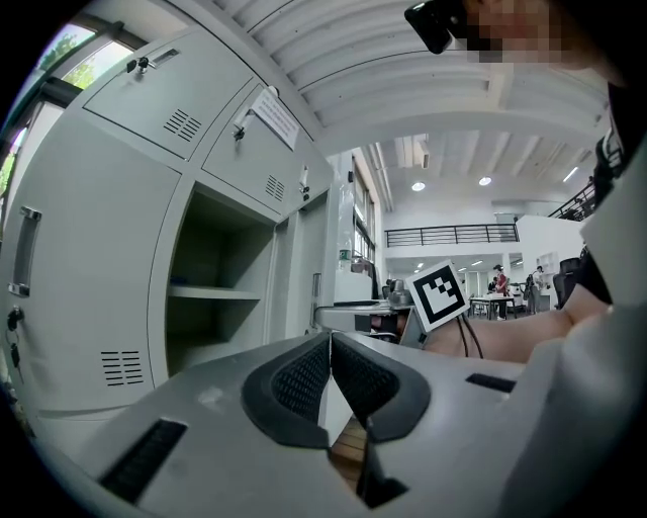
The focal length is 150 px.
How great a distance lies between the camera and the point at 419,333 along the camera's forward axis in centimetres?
14.3

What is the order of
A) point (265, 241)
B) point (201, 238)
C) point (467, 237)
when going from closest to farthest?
point (265, 241) < point (201, 238) < point (467, 237)

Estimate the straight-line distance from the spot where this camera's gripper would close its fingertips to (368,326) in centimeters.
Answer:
8.6

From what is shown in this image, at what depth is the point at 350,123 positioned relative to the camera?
1266mm

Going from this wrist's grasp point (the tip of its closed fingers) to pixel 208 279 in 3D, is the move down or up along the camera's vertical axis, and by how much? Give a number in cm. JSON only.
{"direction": "down", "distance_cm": 3.8}

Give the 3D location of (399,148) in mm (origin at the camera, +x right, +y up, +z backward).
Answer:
(2259, 3374, -3797)

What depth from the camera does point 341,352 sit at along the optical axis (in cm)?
9.3

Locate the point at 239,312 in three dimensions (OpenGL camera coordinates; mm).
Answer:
(-299, -185, -471)

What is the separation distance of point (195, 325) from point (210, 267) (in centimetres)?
25.7

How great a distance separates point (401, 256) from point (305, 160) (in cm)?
578.0

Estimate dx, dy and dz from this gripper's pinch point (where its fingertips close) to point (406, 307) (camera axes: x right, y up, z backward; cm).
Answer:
(8.3, -0.1, -4.6)

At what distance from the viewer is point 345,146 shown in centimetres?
142.9

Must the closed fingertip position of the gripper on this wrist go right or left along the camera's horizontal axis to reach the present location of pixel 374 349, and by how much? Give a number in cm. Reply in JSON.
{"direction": "right", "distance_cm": 2.1}

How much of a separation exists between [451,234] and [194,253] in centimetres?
659.5

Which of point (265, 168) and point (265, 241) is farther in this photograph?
point (265, 241)

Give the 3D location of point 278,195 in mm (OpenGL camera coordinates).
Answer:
(-143, 191, -434)

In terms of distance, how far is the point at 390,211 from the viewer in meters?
6.058

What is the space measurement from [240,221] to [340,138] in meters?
1.497

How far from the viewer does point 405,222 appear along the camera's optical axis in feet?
18.602

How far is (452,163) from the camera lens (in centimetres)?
357.5

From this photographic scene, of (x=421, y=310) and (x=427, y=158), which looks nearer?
(x=421, y=310)

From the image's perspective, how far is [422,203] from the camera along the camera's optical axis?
17.657 ft

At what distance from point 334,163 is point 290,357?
2341 millimetres

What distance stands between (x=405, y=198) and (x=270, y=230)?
6.788 m

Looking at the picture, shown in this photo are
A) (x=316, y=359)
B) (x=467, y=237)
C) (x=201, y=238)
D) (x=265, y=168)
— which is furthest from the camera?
(x=467, y=237)

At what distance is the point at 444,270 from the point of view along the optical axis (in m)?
0.151
